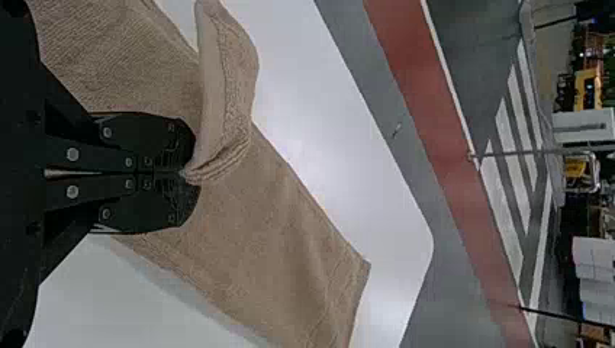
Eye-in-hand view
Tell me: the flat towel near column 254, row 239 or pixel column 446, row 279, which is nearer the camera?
The flat towel near column 254, row 239.
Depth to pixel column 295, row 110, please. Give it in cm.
41 cm.
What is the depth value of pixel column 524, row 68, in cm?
483 cm.
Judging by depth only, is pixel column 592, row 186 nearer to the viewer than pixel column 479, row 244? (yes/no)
No.
